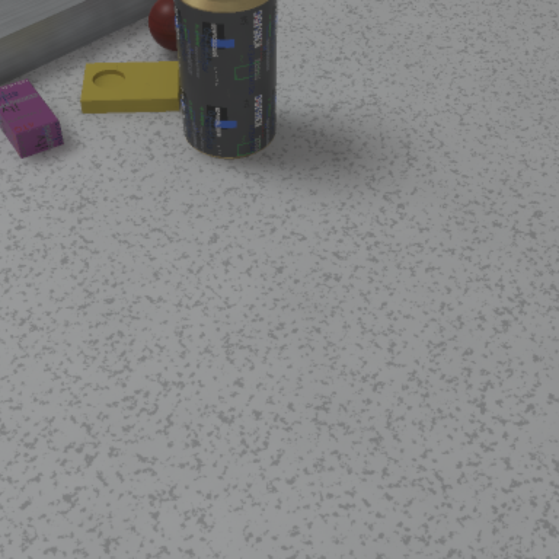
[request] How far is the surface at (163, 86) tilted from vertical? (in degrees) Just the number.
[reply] 90
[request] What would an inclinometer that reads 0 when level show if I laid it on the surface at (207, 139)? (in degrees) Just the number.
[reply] 90
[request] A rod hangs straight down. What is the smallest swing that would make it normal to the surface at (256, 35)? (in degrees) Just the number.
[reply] 90
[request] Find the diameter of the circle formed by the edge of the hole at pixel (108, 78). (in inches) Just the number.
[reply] 1.0
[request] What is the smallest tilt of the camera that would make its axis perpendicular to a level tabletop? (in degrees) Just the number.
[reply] 44
